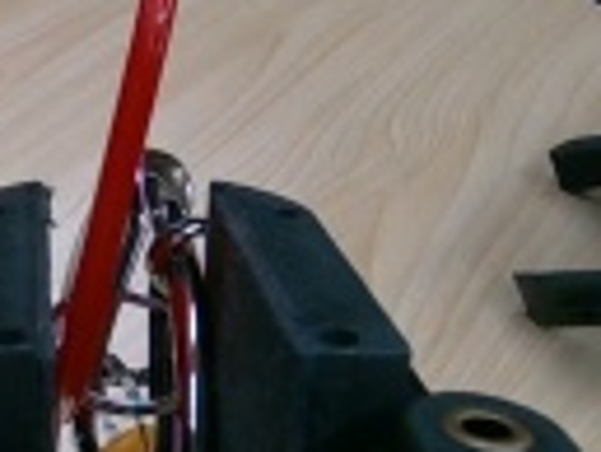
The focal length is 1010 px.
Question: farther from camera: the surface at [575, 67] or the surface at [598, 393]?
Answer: the surface at [575, 67]

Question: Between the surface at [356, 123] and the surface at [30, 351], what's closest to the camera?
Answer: the surface at [30, 351]

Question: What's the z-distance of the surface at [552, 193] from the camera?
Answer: 48.8 cm

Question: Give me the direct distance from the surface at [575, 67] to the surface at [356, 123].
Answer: 13.4 cm

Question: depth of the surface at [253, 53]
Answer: 48.8 cm

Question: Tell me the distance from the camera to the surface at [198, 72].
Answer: 47.0 cm

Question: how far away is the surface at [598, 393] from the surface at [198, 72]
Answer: 21.0 cm

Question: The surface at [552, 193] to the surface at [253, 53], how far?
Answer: 14.5 cm

